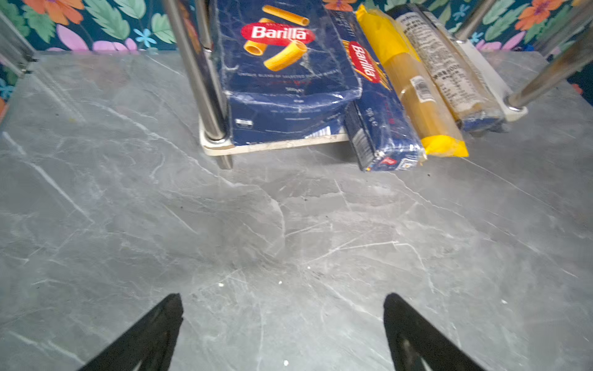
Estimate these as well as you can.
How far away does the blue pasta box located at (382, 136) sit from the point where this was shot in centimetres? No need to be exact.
22 cm
